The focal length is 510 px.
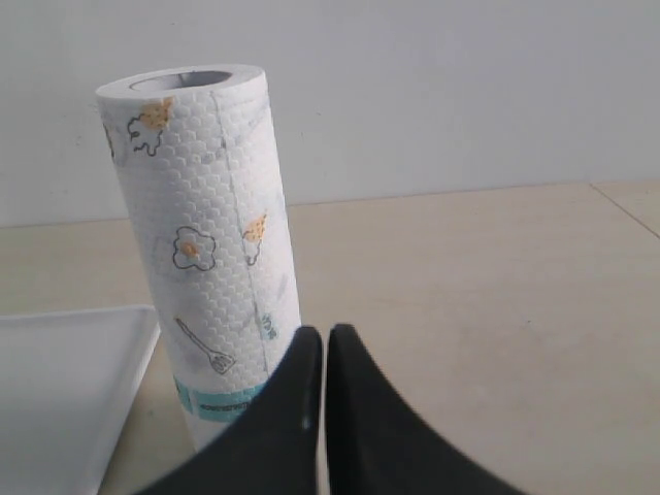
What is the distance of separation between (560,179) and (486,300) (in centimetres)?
31.2

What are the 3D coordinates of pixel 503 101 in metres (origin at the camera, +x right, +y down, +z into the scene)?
(0.222, -0.157, 0.647)

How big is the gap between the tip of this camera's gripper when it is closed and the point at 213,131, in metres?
0.138

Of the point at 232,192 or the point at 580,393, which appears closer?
the point at 232,192

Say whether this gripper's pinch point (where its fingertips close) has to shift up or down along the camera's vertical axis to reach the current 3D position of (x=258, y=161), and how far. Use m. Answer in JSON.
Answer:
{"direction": "up", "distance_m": 0.063}

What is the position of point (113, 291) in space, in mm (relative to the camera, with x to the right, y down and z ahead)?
(-229, 70, 546)

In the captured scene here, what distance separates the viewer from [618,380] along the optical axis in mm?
378

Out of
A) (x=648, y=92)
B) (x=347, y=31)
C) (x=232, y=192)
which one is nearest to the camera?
(x=232, y=192)

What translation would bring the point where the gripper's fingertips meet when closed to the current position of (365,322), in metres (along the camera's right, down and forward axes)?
(0.034, 0.056, 0.342)

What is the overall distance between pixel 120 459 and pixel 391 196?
47.2 centimetres

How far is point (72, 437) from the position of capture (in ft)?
1.203

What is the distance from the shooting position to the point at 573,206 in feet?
2.104

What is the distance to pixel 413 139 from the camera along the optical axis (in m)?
0.670

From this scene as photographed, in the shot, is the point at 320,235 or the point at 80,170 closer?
the point at 320,235

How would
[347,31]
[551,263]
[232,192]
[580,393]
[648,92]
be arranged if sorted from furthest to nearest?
[648,92] > [347,31] > [551,263] > [580,393] > [232,192]

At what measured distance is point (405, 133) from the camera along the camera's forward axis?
666 millimetres

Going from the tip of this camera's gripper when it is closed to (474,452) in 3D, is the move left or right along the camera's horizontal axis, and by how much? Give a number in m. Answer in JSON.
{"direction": "right", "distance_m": 0.095}

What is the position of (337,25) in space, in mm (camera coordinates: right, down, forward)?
(11, -235, 599)

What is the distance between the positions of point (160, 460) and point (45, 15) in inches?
20.23

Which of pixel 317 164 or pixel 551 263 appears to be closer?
pixel 551 263

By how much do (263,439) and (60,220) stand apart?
74.7 centimetres

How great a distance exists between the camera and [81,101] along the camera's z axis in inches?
25.15

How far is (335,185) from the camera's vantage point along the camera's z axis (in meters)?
0.701

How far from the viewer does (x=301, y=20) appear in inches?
23.44

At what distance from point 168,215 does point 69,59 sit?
483mm

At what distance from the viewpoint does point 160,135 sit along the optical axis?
0.221m

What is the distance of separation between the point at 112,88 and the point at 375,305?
0.316 meters
